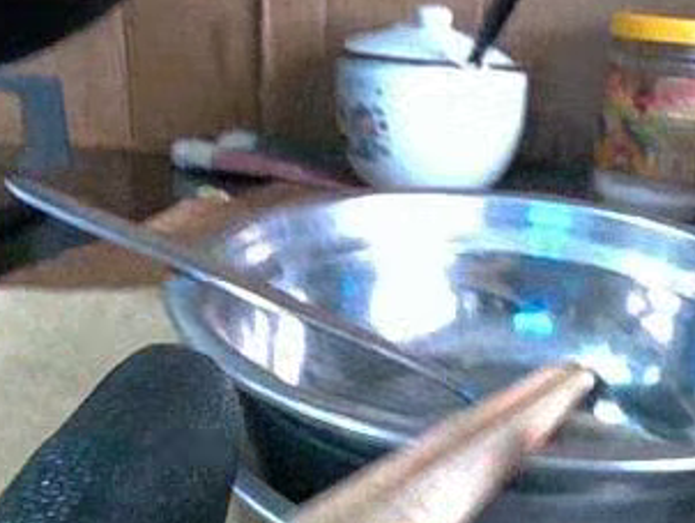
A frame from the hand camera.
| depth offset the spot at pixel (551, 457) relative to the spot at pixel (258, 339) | -2.7 inches. |
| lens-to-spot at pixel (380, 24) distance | 25.8 inches. |
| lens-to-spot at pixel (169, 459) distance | 3.1 inches. |
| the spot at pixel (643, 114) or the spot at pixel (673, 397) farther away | The spot at pixel (643, 114). |
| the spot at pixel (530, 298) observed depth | 10.4 inches. |
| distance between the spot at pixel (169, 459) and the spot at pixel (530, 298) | 7.7 inches. |
